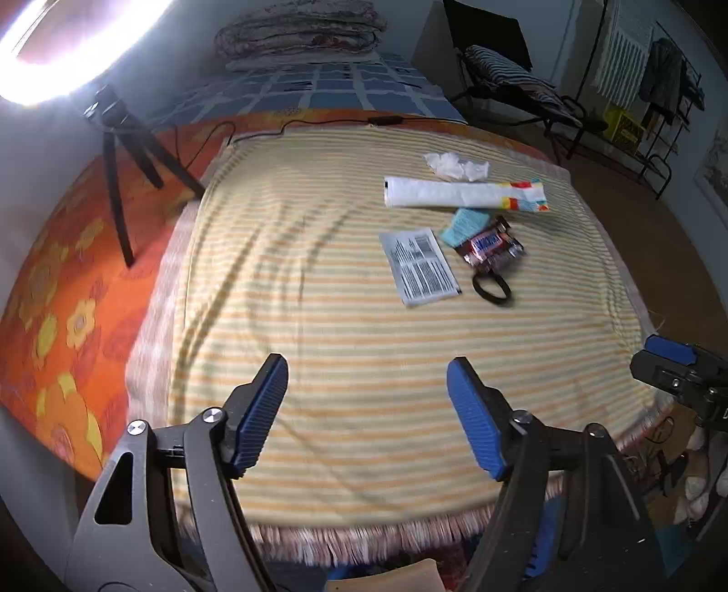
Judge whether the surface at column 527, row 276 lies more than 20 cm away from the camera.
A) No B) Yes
B
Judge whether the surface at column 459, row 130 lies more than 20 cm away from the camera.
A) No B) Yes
B
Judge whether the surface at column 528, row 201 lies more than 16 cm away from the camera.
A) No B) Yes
B
